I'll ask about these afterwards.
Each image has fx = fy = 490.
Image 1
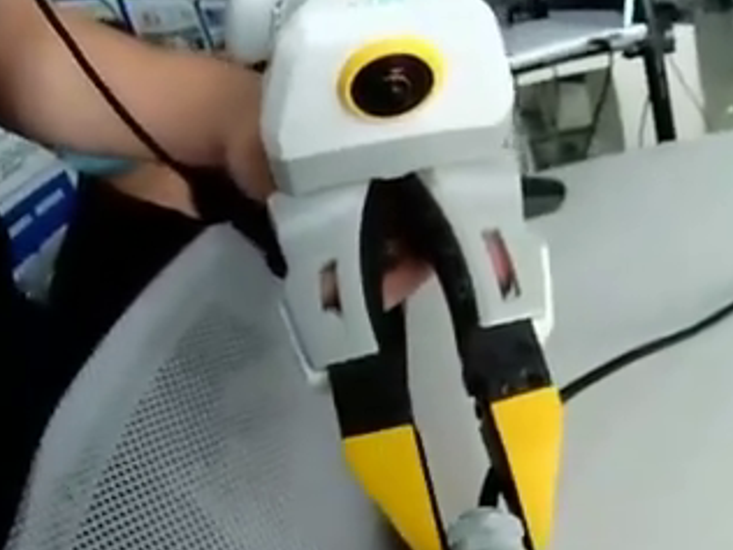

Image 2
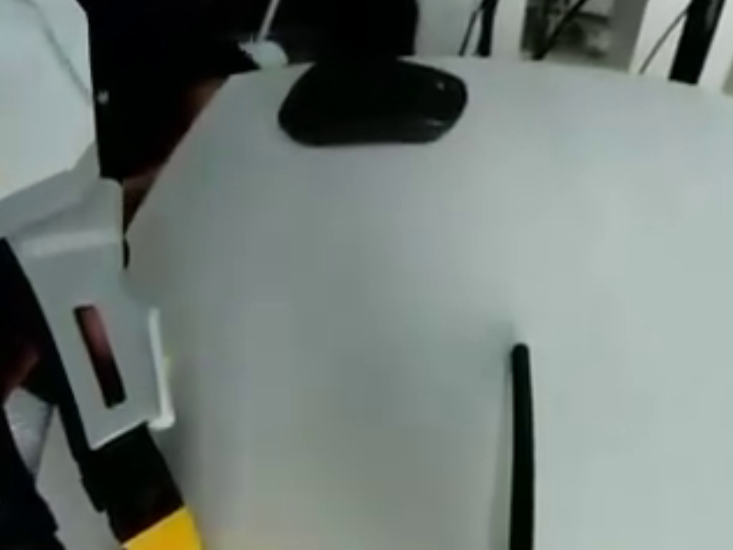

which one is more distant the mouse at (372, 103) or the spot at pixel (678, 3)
The spot at pixel (678, 3).
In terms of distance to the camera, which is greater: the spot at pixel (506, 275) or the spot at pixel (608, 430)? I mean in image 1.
The spot at pixel (608, 430).
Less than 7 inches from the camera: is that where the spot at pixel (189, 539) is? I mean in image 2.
Yes.
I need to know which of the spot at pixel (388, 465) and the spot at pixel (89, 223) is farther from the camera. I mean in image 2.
The spot at pixel (388, 465).
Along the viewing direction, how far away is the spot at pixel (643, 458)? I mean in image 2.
5 inches.
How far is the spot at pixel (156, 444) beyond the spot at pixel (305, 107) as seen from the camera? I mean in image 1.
3 inches.
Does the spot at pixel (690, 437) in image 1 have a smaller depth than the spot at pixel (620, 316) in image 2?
No.
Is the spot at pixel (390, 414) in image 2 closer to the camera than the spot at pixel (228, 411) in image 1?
Yes.
